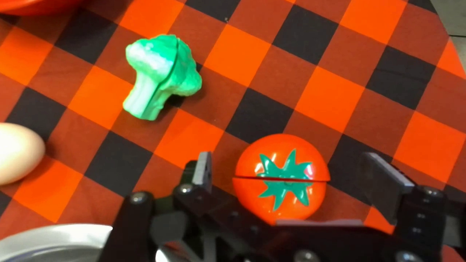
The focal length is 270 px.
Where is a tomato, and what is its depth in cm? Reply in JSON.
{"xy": [282, 175], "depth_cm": 16.5}
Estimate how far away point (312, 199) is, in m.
0.17
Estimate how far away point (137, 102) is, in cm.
18.3
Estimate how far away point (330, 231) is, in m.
0.09
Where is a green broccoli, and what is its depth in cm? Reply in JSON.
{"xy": [159, 56], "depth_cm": 16.7}
